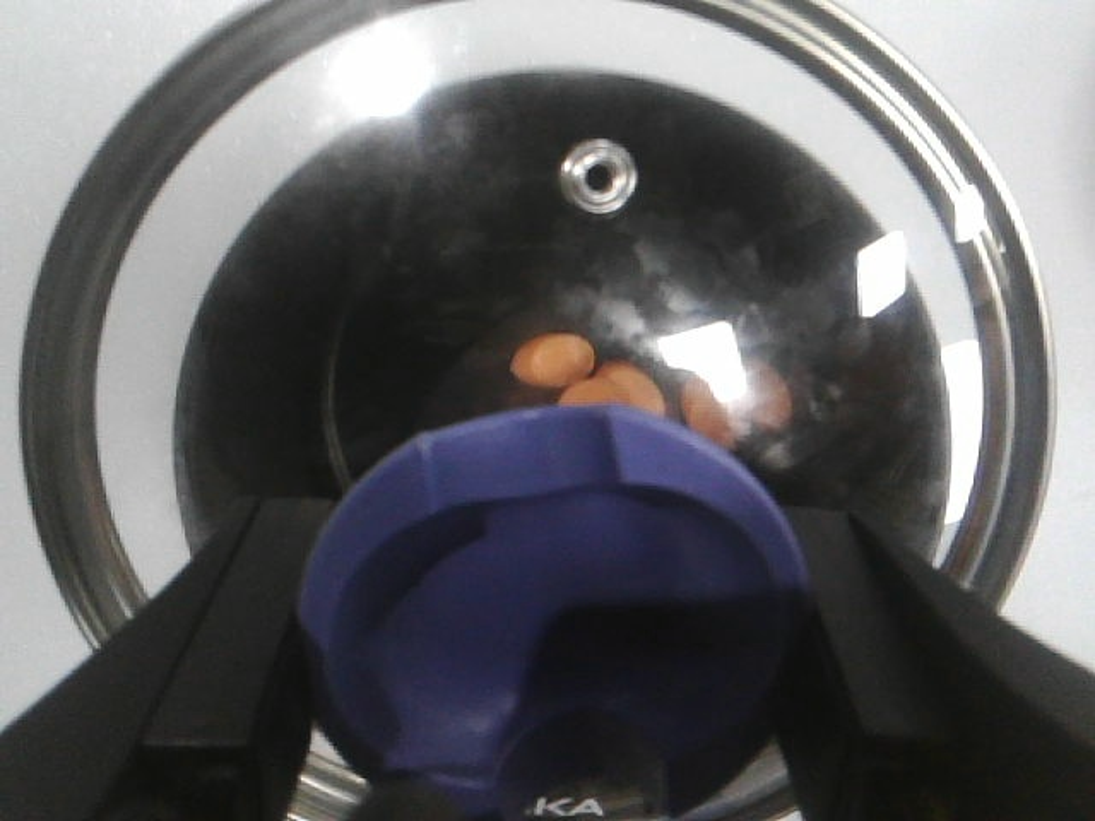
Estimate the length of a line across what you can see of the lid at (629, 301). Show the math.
True size: about 22.8 cm
Opposite edges: (30, 326), (1037, 284)
Apparent size = sqrt((1037 - 30)^2 + (326 - 284)^2) = 1008 px
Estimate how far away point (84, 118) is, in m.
0.27
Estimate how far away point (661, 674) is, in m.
0.09
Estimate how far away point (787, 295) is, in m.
0.26
